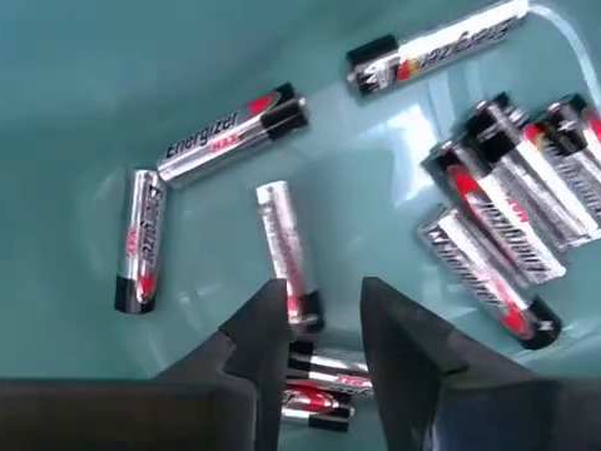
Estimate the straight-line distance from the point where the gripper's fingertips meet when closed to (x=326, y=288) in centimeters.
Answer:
2.9

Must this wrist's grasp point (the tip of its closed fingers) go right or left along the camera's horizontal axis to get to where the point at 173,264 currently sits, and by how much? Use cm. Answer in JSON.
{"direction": "left", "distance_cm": 5.1}

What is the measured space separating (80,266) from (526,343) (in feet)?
0.488

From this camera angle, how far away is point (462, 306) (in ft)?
0.433

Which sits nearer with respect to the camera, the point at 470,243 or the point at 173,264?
the point at 470,243

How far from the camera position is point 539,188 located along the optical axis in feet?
0.387

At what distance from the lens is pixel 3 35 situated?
0.252 ft

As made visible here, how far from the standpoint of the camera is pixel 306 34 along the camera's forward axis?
0.123 m

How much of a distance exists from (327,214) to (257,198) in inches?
0.95

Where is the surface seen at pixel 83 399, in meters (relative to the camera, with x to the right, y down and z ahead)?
(-0.019, 0.015, 0.034)

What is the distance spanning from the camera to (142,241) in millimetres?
133

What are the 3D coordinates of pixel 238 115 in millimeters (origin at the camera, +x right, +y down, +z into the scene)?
(-19, -34, 126)

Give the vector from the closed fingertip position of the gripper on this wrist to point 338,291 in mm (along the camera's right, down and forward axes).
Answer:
(7, 2, 28)

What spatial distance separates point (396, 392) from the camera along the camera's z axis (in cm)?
7.8

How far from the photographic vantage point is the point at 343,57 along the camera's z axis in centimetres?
12.7

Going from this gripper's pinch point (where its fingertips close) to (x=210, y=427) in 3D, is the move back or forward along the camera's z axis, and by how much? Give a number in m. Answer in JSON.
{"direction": "back", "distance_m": 0.069}

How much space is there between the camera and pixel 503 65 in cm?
12.3

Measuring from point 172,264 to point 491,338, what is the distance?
109 millimetres

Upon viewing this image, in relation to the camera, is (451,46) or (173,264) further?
(173,264)

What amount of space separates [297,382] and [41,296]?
87mm

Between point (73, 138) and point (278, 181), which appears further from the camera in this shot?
point (278, 181)

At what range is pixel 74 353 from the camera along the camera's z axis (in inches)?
5.06

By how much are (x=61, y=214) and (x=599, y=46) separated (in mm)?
170

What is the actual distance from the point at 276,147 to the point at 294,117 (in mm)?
15

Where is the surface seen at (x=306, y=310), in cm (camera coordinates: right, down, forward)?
(0.2, 2.7, 13.1)
